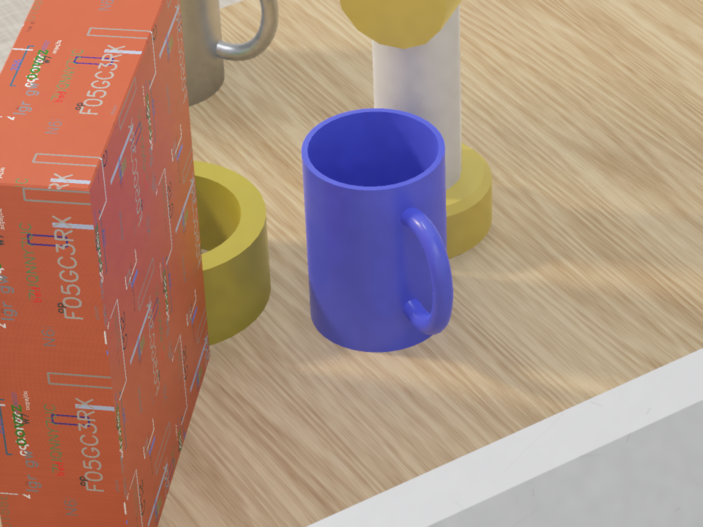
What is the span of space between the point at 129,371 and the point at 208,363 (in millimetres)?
178

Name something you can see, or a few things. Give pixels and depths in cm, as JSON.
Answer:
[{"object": "mug", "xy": [376, 230], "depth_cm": 130.7}]

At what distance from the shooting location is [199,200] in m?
1.41

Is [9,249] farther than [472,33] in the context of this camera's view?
No

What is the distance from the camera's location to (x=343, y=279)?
4.365ft

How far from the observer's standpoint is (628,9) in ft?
5.26

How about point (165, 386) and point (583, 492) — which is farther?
point (165, 386)

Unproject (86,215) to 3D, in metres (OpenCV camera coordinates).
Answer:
(-0.108, -0.019, 1.089)

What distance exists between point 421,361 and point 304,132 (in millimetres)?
215

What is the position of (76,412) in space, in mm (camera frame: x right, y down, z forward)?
(-118, 64, 1156)

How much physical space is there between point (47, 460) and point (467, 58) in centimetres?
48.5

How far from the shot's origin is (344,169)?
53.65 inches

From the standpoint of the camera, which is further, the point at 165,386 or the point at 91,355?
the point at 165,386

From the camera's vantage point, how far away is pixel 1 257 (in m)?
1.11

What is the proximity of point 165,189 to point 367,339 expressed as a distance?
17.1cm

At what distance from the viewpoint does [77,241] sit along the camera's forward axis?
3.602 feet

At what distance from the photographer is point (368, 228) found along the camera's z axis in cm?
130.6

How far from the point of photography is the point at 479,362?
1.34 meters
